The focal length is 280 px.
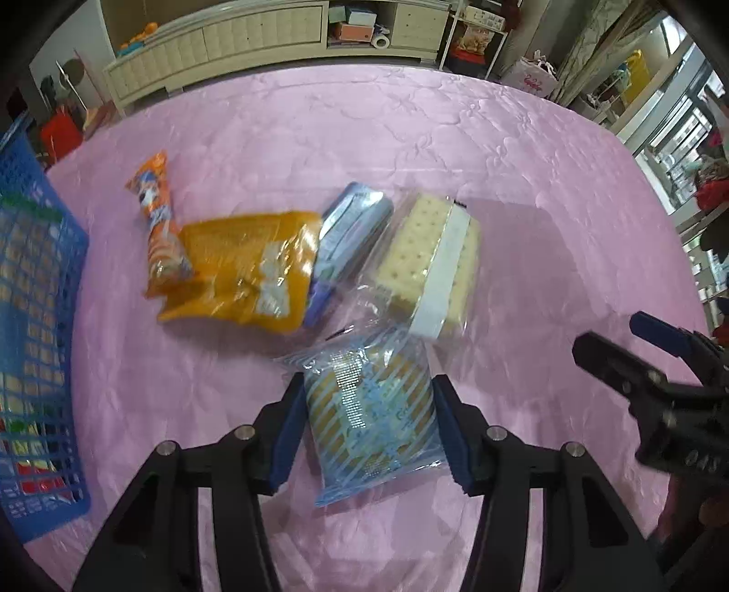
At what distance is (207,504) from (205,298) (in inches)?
4.02

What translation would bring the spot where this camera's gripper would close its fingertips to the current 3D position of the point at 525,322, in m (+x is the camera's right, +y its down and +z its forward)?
(0.089, -0.025, 0.011)

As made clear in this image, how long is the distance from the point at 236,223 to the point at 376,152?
0.106 meters

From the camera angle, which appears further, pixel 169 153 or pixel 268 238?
pixel 169 153

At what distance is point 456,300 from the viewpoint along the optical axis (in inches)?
4.53

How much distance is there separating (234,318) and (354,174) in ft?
0.368

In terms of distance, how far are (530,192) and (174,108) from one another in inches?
13.64

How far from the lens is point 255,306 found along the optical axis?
0.110m

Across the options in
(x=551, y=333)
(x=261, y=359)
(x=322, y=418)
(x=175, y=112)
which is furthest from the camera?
(x=175, y=112)

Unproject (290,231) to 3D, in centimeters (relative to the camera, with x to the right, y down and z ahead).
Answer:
(-3.6, -3.4, 12.2)

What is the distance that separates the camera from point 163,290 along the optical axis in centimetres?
11.1

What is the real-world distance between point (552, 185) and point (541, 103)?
0.199m

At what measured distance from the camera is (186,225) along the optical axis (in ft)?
0.416

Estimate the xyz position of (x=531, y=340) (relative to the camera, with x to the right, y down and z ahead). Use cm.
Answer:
(9.2, 2.0, 13.8)

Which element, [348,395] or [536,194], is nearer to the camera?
[348,395]

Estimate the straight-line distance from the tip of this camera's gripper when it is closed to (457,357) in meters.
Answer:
0.045

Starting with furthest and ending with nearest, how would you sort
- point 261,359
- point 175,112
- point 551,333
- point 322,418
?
point 175,112
point 551,333
point 261,359
point 322,418

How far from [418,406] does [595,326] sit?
0.149 meters

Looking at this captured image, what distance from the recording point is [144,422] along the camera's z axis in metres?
0.100

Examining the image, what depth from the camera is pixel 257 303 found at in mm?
111

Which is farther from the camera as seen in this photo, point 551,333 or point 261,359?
point 551,333

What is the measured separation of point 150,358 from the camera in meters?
0.112

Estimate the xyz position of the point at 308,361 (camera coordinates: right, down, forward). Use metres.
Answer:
(-0.023, 0.022, 0.104)

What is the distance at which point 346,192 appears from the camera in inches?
5.36

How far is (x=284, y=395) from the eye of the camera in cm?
9.2

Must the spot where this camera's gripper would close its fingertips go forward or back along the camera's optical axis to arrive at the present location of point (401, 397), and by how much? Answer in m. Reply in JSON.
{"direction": "back", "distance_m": 0.032}

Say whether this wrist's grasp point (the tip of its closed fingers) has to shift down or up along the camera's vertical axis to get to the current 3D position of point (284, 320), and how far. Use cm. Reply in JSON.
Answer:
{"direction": "up", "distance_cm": 2.9}
